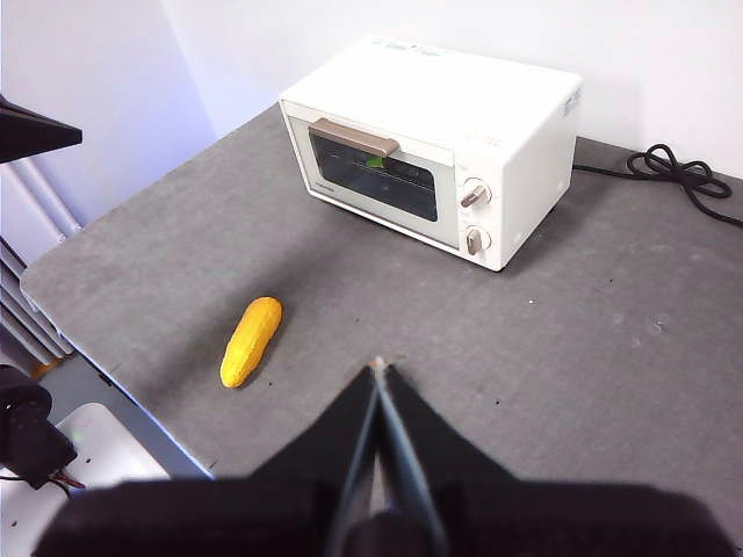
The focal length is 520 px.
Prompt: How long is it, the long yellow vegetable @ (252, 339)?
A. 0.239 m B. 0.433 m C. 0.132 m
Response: C.

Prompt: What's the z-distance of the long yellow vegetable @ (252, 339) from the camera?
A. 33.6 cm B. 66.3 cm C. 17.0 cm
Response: B.

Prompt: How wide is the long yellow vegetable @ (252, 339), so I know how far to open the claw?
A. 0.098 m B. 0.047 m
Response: B.

